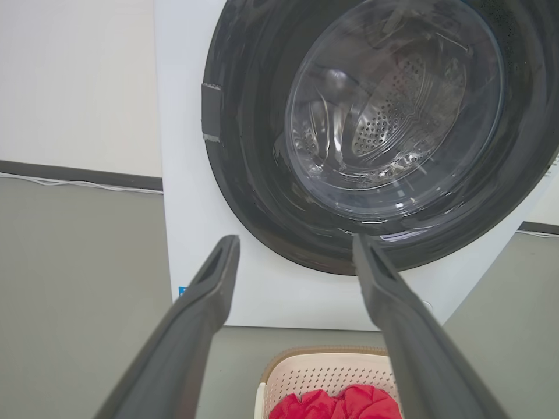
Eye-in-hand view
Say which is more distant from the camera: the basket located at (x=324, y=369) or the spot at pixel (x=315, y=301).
The spot at pixel (x=315, y=301).

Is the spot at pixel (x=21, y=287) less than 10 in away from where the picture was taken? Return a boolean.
False

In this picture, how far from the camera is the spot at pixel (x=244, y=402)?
Roughly 49.0 cm.

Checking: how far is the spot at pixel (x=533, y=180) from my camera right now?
Roughly 40.9 cm.

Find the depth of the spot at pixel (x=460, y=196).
Roughly 45.7 cm.

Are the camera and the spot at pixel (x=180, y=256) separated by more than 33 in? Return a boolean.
False

